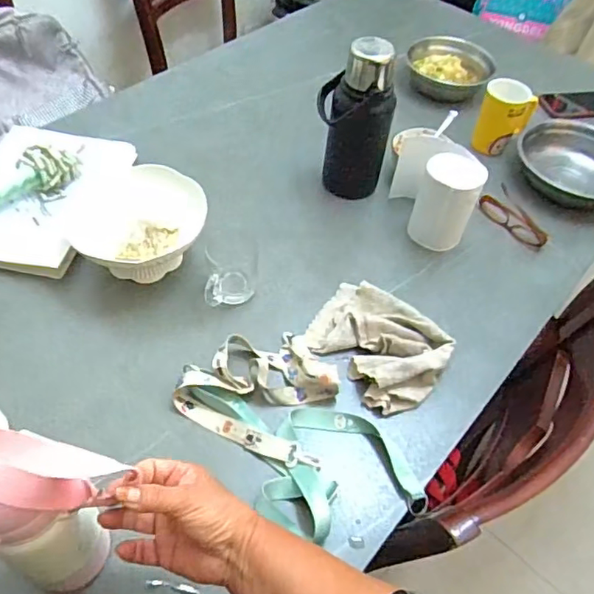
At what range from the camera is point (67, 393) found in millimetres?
691

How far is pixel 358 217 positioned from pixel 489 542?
3.701ft

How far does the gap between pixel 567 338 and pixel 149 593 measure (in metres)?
0.607

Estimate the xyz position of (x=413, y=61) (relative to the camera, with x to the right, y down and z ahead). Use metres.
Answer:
(0.236, -0.475, 1.105)

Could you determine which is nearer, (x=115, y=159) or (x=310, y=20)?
(x=115, y=159)

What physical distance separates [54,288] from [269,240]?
31.8 cm

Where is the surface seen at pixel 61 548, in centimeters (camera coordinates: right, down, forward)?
(-20.3, 21.7, 47.1)

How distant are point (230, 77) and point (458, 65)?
1.516 ft

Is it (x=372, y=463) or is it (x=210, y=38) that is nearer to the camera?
(x=372, y=463)

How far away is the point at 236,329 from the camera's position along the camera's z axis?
0.756 meters

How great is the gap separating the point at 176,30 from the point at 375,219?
44.33 inches

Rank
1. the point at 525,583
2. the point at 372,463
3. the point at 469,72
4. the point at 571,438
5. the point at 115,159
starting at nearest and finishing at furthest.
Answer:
the point at 571,438
the point at 372,463
the point at 115,159
the point at 469,72
the point at 525,583

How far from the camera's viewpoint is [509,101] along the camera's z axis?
2.983 feet

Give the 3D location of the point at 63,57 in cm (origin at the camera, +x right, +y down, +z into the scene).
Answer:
(-56.0, -57.5, 131.5)

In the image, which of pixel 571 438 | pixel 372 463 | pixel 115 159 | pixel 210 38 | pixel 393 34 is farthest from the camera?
pixel 210 38

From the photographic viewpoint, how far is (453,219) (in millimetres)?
815

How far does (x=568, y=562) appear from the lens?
142.1 cm

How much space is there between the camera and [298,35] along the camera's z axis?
4.068 ft

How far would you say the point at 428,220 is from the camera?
83.0 centimetres

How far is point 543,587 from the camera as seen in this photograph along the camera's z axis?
1.440 metres

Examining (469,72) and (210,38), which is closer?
(469,72)

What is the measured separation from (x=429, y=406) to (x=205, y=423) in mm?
287

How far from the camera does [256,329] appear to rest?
0.754 metres
